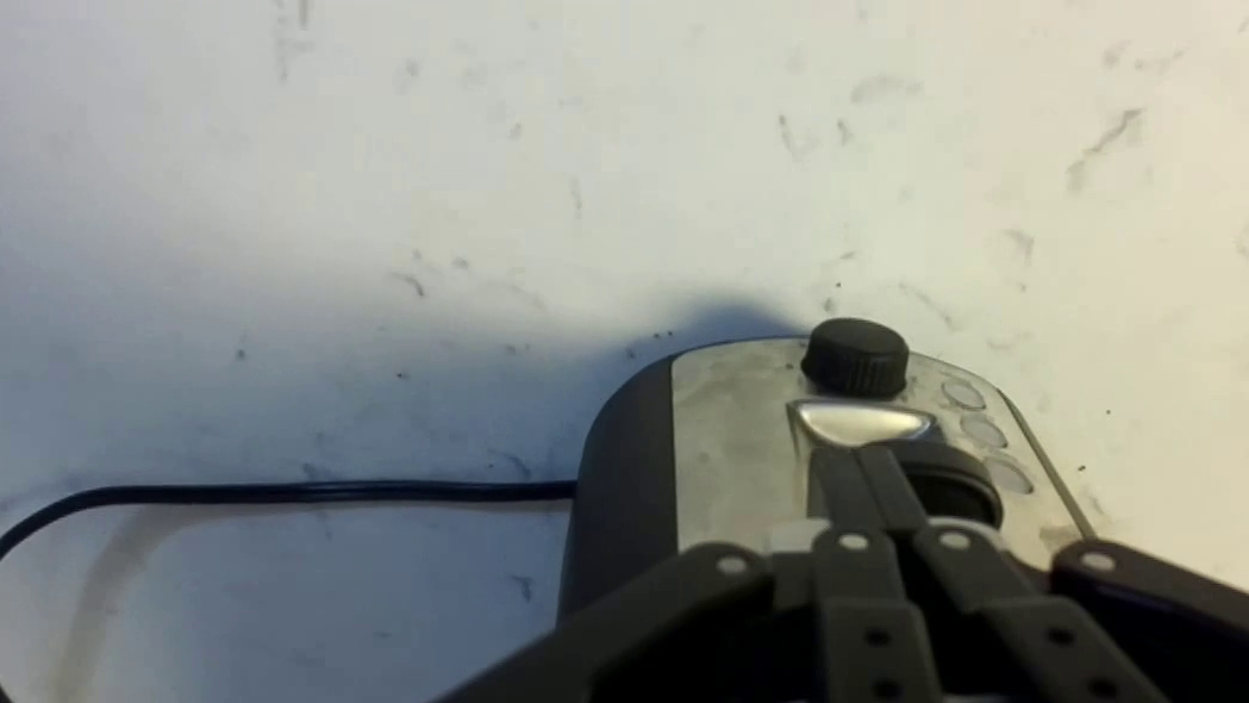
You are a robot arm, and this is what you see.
The width of the black knob seen at (x=854, y=360) is 0.03 m.
The camera depth at the black rounded lever seen at (x=957, y=476) is 0.20 m.
The distance from the camera to the black knob seen at (x=854, y=360) is 0.23 m.
The real-world distance between the black rounded lever seen at (x=957, y=476) and the black knob seen at (x=854, y=360) is approximately 0.04 m.
